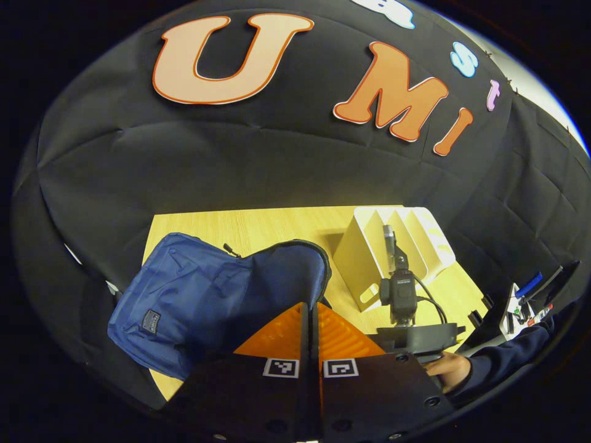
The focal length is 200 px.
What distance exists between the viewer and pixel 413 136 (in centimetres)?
54.1

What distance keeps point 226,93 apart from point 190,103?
8.5cm

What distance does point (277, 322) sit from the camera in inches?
4.10

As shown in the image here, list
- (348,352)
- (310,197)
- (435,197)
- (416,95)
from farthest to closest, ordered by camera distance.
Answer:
(435,197) > (310,197) > (416,95) > (348,352)

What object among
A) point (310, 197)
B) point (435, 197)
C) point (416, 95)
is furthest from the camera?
point (435, 197)

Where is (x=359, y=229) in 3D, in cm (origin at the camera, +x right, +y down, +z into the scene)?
(15.6, 2.3, 46.3)

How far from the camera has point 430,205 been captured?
102.0 centimetres

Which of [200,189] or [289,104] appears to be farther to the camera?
[200,189]

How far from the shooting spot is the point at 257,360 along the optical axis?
62mm

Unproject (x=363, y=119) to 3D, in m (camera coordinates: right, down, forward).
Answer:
(0.186, -0.326, 0.459)

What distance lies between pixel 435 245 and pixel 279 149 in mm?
569

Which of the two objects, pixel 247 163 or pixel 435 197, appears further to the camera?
pixel 435 197

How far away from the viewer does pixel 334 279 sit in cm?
53.4

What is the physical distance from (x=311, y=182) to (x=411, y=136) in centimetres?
40.9

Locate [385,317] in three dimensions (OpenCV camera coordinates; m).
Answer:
(0.245, 0.300, 0.439)

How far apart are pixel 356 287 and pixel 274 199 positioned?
0.416m

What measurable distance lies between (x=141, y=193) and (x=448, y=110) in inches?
43.29

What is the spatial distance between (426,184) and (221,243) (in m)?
0.956

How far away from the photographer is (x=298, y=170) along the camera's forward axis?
58.8cm

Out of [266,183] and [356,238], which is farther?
[266,183]

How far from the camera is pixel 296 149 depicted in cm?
51.9

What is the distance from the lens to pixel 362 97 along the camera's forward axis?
15.37 inches

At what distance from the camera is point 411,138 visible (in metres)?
0.545
